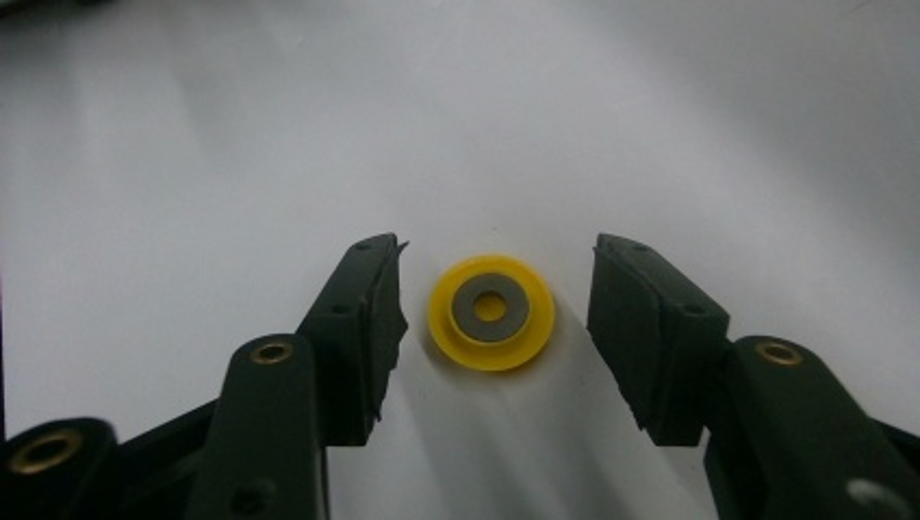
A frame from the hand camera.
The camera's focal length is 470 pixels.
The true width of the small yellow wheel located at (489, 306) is 1.2 inches.
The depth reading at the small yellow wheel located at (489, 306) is 4.5 inches.
